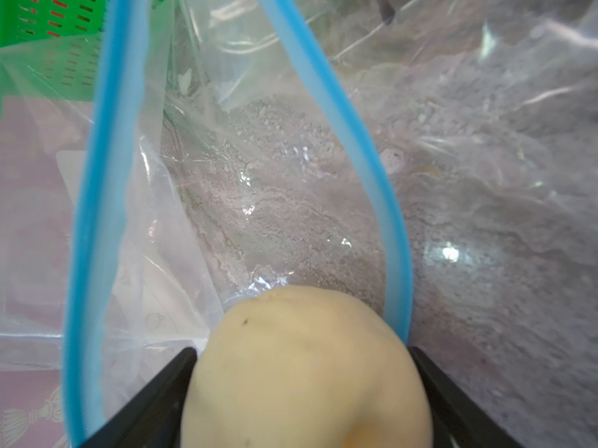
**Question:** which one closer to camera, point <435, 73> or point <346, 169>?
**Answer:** point <435, 73>

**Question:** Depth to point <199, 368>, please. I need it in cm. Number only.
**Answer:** 7.6

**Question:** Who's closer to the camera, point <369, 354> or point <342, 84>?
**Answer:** point <369, 354>

